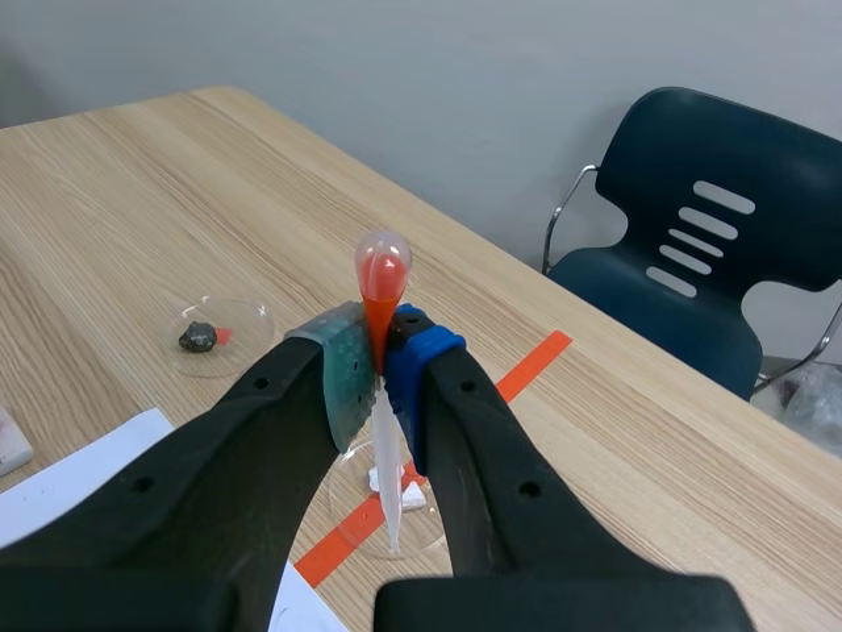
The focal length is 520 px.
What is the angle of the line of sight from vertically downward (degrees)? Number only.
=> 45
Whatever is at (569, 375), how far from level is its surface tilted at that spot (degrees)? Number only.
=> 0
